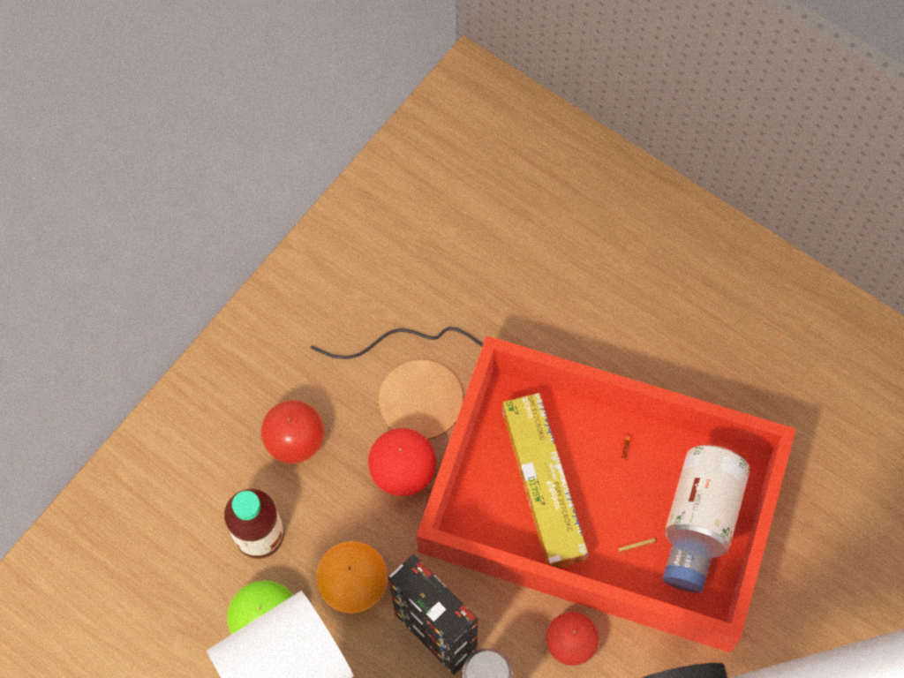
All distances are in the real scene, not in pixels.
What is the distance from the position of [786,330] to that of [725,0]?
1.527 ft

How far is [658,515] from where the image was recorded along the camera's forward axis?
190.0 cm

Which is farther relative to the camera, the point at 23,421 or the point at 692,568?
the point at 23,421

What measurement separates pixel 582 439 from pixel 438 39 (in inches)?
58.57

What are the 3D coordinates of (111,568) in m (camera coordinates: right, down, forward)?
(-0.402, 0.272, 1.884)

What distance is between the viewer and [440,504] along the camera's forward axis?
1.844 metres

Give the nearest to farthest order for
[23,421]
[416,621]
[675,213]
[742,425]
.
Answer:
[416,621] → [742,425] → [675,213] → [23,421]

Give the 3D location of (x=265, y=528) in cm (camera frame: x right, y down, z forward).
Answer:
(-21.1, 21.4, 180.5)

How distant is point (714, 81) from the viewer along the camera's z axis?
185.4 centimetres

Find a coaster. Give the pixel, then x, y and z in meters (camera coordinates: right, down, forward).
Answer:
[421,398], at (-0.037, 0.073, 1.958)

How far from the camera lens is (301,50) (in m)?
3.214

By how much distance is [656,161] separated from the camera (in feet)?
6.839

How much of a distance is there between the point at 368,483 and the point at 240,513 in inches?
7.83

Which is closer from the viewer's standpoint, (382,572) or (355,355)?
(382,572)

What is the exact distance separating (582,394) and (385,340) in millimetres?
255

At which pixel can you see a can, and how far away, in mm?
(707, 500), 1776 mm

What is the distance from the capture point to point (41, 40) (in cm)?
323.0

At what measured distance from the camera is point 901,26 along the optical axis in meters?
3.222

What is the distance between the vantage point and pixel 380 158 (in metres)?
2.090
